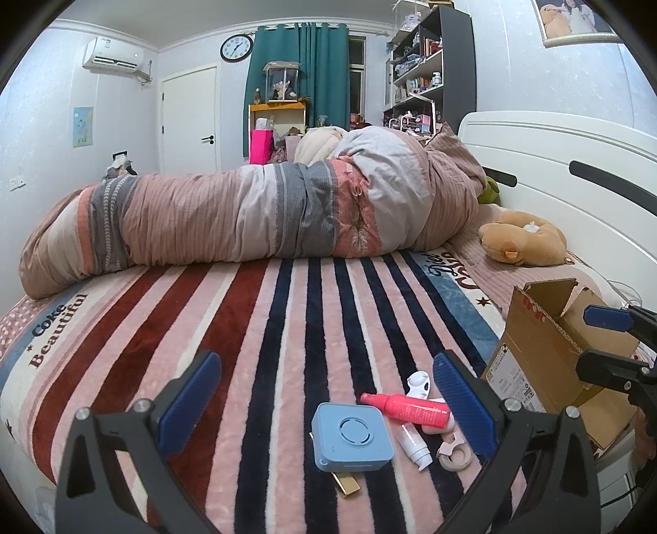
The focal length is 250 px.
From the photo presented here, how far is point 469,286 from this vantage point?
21.88 inches

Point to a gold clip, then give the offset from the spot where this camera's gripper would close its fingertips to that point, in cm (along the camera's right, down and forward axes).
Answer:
(347,485), offset (2.0, 17.2, 5.8)

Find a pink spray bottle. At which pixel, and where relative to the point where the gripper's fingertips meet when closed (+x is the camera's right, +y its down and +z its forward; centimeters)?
(407, 408), offset (9.4, 11.8, 12.8)

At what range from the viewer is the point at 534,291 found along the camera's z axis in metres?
0.235

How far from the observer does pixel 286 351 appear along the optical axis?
0.377m

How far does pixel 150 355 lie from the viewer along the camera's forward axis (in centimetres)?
32.6

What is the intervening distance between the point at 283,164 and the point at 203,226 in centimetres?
28.2

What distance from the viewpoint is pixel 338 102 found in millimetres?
2287

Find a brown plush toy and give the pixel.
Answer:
(522,242)

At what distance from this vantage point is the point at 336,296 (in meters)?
0.521

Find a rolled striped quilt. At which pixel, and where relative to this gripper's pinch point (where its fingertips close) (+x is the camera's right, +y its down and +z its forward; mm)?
(263, 214), offset (-148, -183, 428)

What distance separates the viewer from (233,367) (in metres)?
0.337

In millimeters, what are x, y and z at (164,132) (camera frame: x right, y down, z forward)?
(-2088, -1870, 2317)

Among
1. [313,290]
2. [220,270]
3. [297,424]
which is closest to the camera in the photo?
[297,424]

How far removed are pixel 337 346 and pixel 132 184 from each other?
0.641 m

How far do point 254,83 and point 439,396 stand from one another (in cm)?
307.6

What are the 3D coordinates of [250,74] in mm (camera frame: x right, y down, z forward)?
(-862, -2280, 2038)

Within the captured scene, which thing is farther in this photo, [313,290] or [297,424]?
[313,290]

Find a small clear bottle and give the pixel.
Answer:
(416,446)

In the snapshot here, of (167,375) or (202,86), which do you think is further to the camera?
(202,86)

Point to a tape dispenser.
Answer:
(453, 451)

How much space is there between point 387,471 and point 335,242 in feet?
1.713

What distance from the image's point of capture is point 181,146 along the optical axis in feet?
8.067
